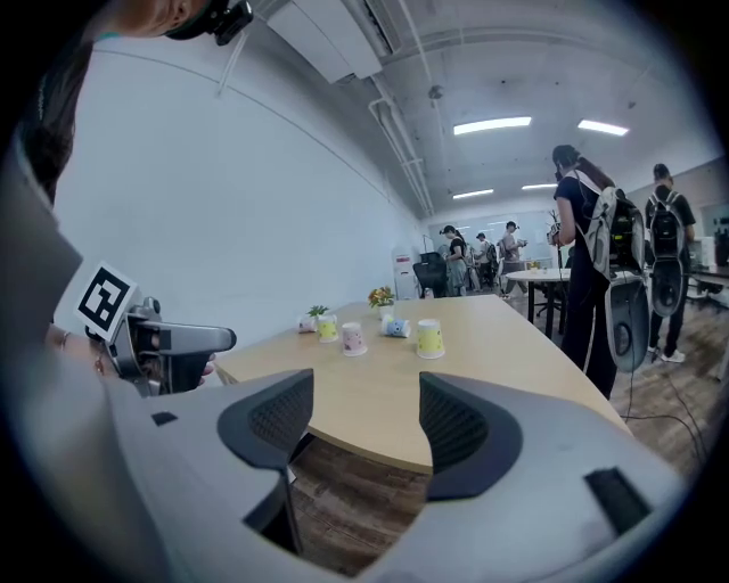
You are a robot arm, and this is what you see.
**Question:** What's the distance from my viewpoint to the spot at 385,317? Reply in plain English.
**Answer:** Depth: 57.7 centimeters.

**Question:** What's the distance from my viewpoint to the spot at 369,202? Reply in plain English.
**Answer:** Depth: 204.8 centimeters.

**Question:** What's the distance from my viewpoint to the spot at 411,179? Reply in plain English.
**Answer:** Depth: 314.2 centimeters.

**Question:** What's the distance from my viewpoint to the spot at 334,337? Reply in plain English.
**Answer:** Depth: 61.0 centimeters.

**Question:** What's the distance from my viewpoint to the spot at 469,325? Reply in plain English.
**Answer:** Depth: 54.3 centimeters.

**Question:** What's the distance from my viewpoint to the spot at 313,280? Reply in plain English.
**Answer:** Depth: 108.0 centimeters.

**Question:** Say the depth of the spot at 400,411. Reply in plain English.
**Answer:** It's about 24.2 centimeters away.

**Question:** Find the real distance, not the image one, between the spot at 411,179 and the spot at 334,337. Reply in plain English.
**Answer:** I'd say 366.2 centimeters.

